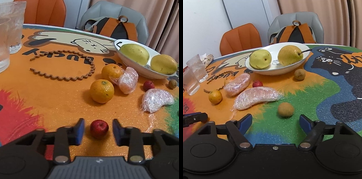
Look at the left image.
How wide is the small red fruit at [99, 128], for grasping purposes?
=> 0.024 metres.
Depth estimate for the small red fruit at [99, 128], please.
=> 0.153 metres.
